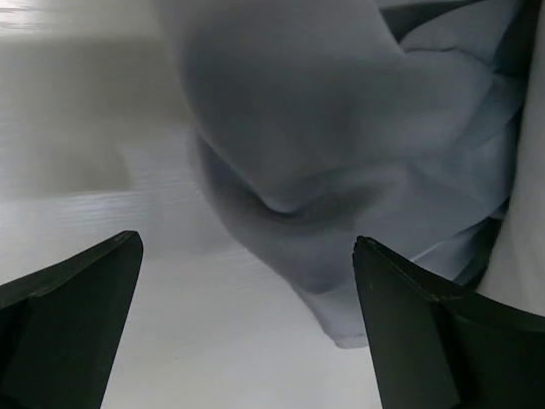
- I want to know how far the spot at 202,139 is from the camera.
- 160 millimeters
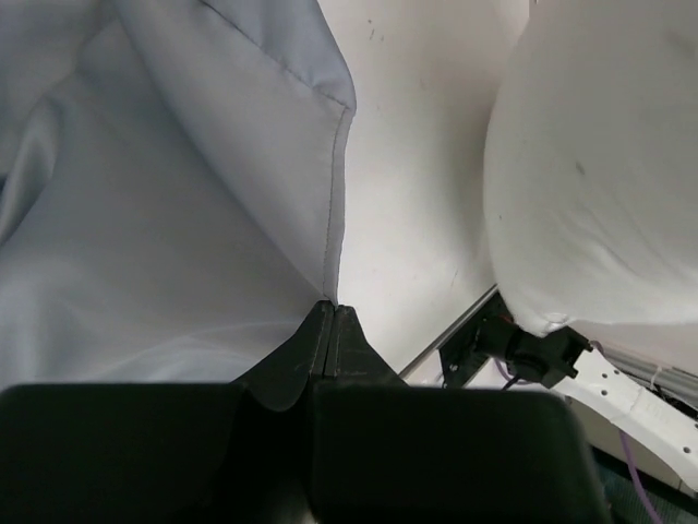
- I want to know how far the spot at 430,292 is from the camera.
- 576 millimeters
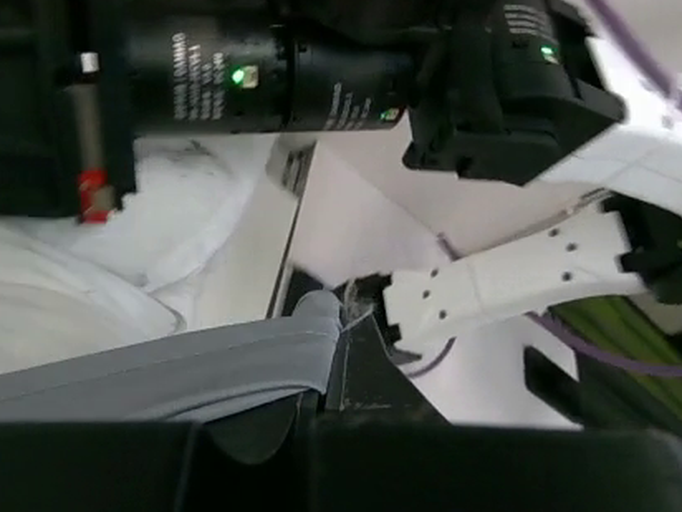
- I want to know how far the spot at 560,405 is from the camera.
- 984 millimeters
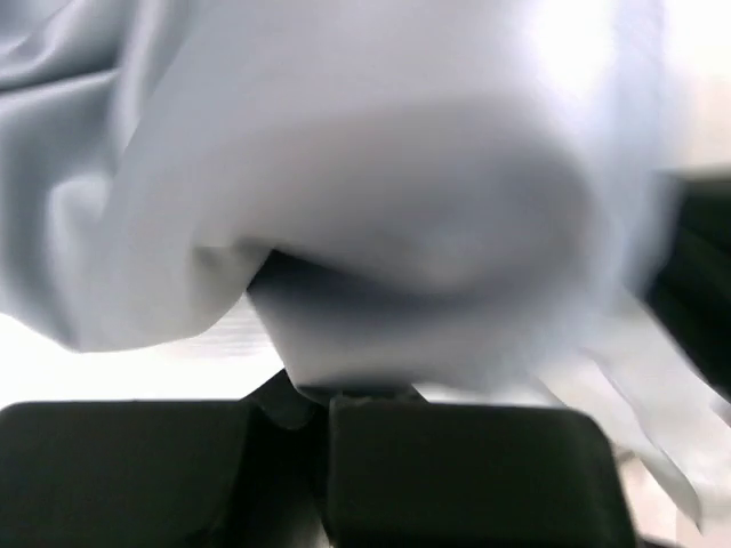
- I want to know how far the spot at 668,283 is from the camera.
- 150 millimeters
